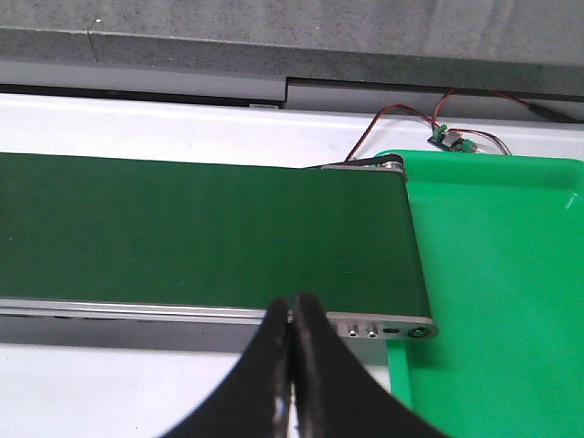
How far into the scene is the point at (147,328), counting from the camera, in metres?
Roughly 0.335 m.
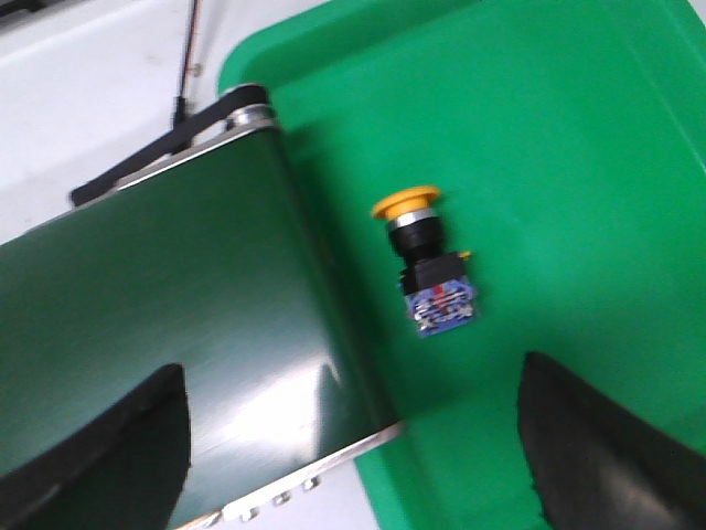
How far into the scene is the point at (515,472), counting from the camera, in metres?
Roughly 0.280 m.
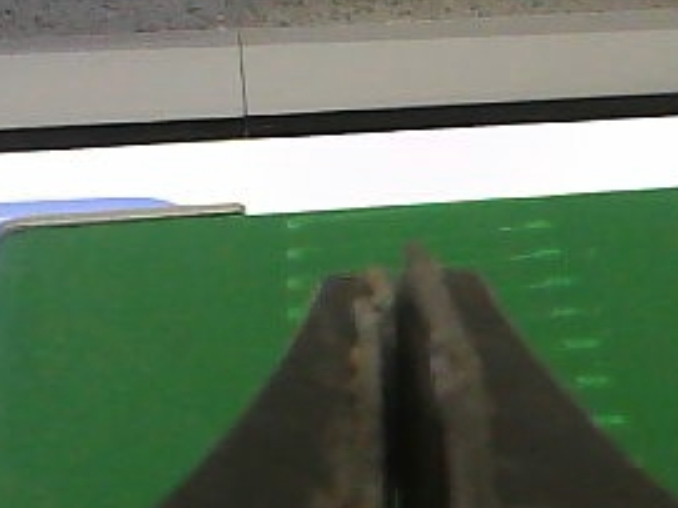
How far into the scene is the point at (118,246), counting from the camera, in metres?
Roughly 0.380 m.
